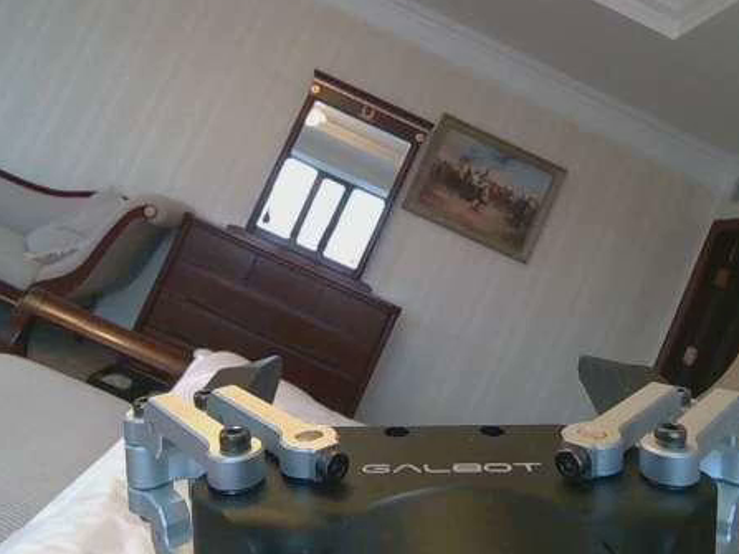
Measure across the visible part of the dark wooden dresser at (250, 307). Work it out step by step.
Physical size ≈ 113.8 cm
Edge pixels: (162, 268), (375, 363)
Size in the image = √((375 − 162)² + (363 − 268)²) = 233 px
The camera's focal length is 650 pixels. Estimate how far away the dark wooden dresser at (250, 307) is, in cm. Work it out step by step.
Depth = focal length × physical size / size in the image = 650 × 113.8 / 233 = 317.5 cm
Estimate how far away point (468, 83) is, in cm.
383.4
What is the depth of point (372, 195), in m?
3.734
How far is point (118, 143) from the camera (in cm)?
362.4
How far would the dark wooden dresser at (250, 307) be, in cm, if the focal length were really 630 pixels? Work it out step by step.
Depth = focal length × physical size / size in the image = 630 × 113.8 / 233 = 307.7 cm
